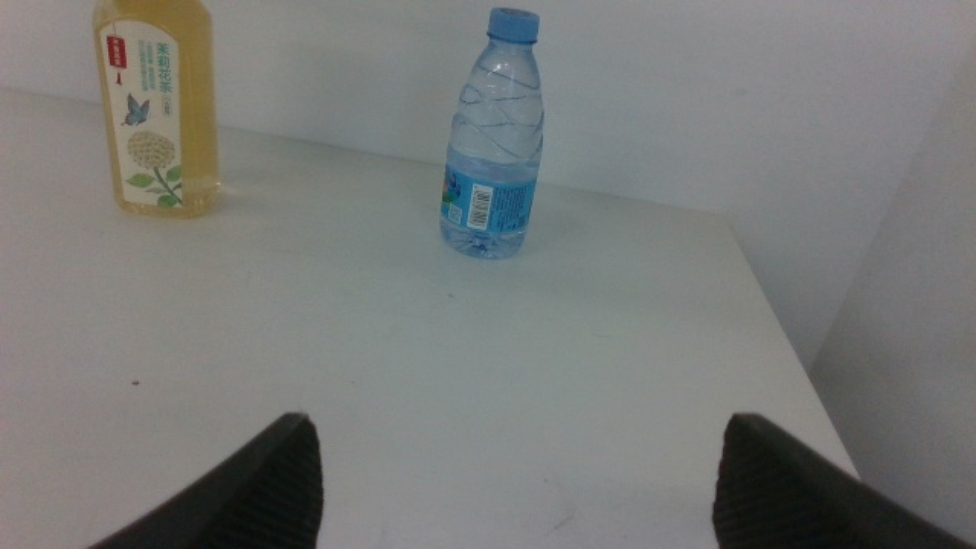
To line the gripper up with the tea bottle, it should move 215 mm to the left and 15 mm up.
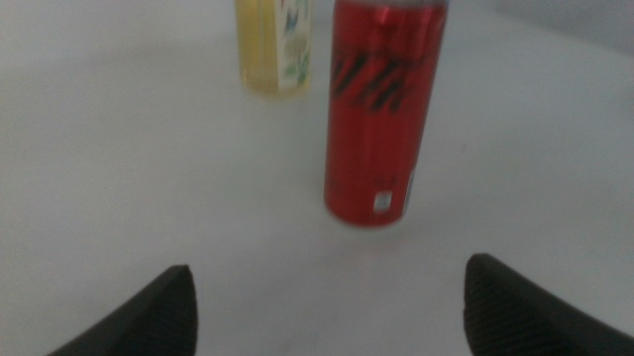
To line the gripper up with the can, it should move 29 mm to the right and 23 mm up.
